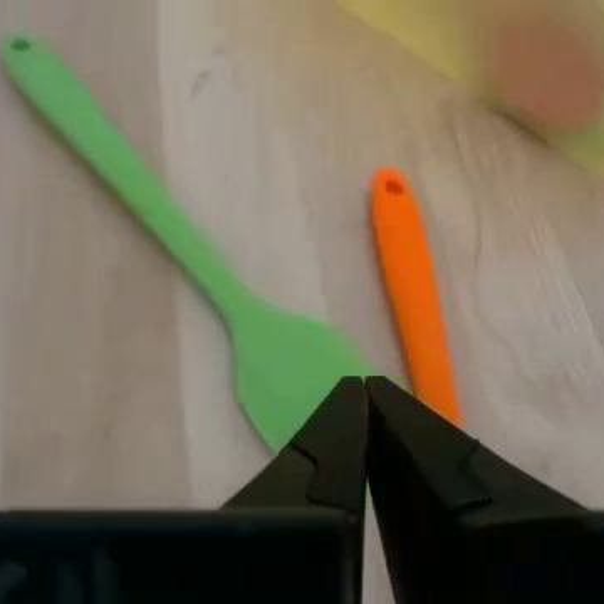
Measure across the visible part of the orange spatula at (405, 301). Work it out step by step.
Actual size ≈ 1.6 cm
Edge pixels: (389, 305), (436, 294)
Size in pixels = √((436 − 389)² + (305 − 294)²) = 48 px
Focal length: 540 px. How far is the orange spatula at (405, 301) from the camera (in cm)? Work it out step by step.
Distance from the camera = focal length × actual size / size in pixels = 540 × 1.6 / 48 = 18.0 cm
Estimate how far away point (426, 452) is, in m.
0.072
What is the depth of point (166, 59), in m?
0.204
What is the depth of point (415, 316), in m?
0.172
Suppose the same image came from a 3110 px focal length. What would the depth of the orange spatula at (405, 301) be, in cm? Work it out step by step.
Distance from the camera = focal length × actual size / size in pixels = 3110 × 1.6 / 48 = 103.7 cm
